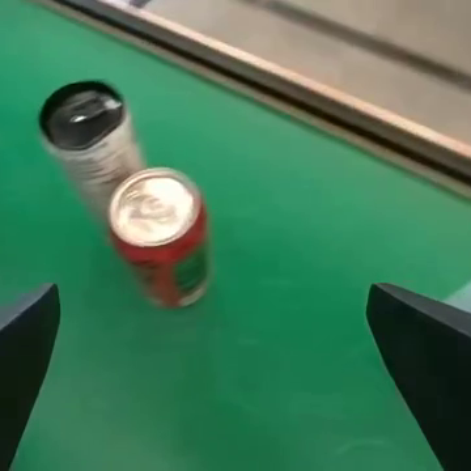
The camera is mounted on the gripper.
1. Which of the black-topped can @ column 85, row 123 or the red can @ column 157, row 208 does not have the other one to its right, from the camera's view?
The red can
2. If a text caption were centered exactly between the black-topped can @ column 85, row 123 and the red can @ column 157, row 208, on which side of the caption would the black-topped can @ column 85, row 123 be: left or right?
Left
